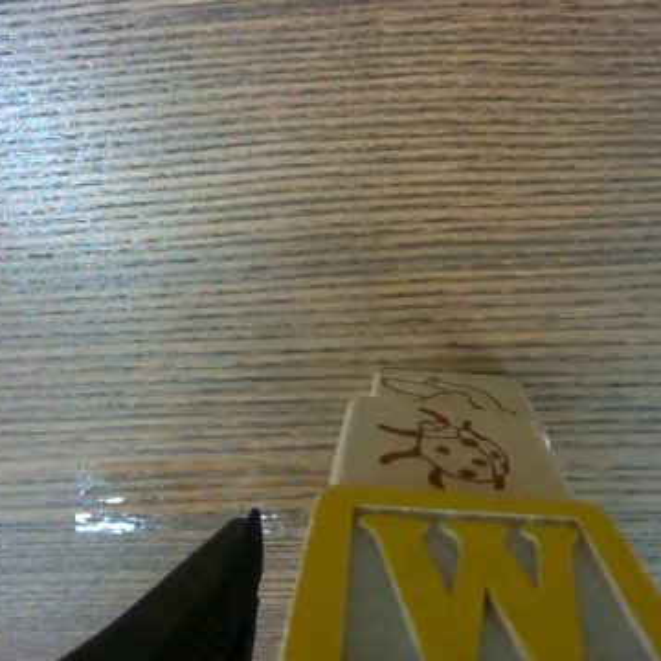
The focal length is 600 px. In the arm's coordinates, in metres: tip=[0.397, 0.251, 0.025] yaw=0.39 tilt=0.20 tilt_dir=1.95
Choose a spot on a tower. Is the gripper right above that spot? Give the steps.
Tower: pixel (443, 549)
Going straight down, the gripper lands at: (392, 454)
Offset right in the image ≈ 0.006 m
Offset up in the image ≈ 0.016 m, after correcting for the viewing angle (in raw pixels, the point is below the landing spot)
Image right, in the arm's axes = (cos(yaw), sin(yaw)) = (cos(0.39), sin(0.39)) = (0.925, 0.380)
Image up, in the arm's axes = (-sin(yaw), cos(yaw)) = (-0.380, 0.925)
Move = offset right × image right + offset up × image up = 0.006 × (0.925, 0.380) + 0.016 × (-0.380, 0.925) = (-0.001, 0.017) m
New position = tip + move = (0.397, 0.251) + (-0.001, 0.017) = (0.396, 0.268) m
Length of the move = √((-0.001)² + 0.017²) = 0.017 m
Lined up (within 0.02 m)? 0.017 < 0.02, so yes
